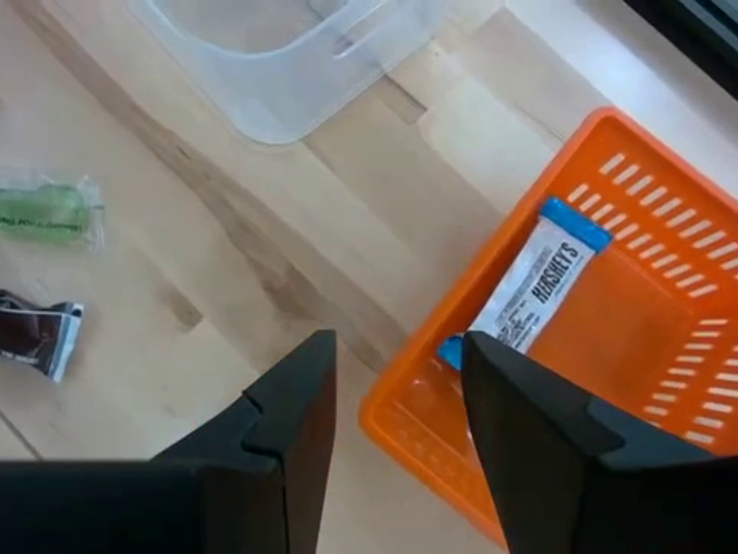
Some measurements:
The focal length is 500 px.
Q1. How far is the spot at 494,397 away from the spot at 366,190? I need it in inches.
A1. roughly 6.3 in

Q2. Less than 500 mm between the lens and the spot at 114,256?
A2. yep

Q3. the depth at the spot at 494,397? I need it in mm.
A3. roughly 89 mm

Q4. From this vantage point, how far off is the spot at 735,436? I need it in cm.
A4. roughly 17.3 cm

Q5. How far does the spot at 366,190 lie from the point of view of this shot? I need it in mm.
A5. roughly 235 mm

